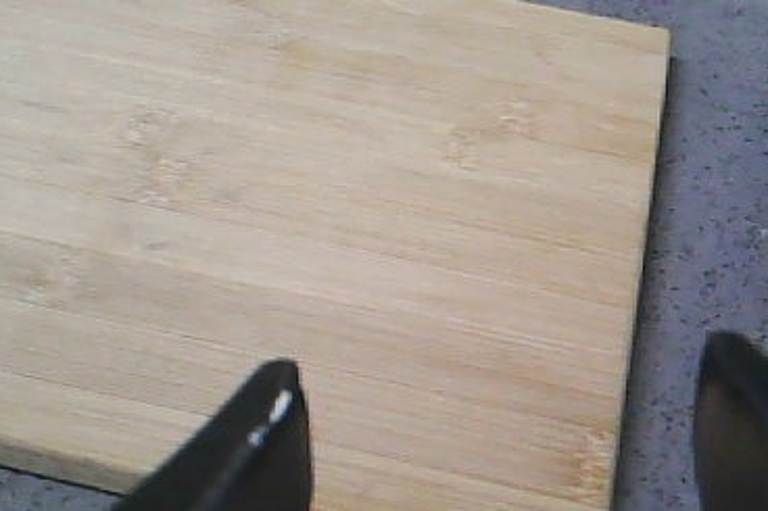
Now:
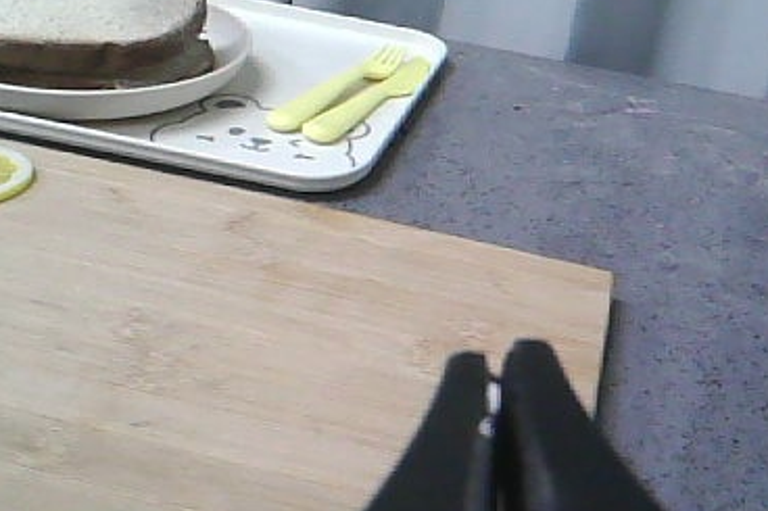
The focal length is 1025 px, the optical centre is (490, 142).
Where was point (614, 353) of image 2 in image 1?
[671, 123]
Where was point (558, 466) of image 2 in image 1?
on the gripper
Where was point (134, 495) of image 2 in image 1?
[155, 330]
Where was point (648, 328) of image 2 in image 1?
[709, 90]
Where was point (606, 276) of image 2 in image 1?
[662, 34]
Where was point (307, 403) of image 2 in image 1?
[335, 212]
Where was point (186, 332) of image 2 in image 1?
[198, 133]
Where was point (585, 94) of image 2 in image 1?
out of view
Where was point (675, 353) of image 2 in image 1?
[739, 119]
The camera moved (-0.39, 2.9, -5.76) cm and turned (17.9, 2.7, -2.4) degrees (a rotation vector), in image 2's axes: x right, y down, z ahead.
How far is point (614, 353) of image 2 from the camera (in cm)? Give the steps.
In image 1: (671, 123)
Lens distortion: small
Corrected for the turn = (671, 123) rotated by (-17.9, -2.7, 2.4) degrees = (622, 458)
Parallax in y = 458 - 353 = 105 px
Pixels from centre = 458 - 142 = 316 px
Depth = (focal length × move down - pixels from centre × move ahead) / parallax = (1025 × 2.9 - 316 × (-5.76)) / 105 = (2972.5 - (-1820.16)) / 105 = 4792.66 / 105 = 45.6 cm
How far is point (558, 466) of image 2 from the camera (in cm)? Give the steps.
In image 1: it moves with the camera, so can't triangulate
Depth ≈ 8.6 cm
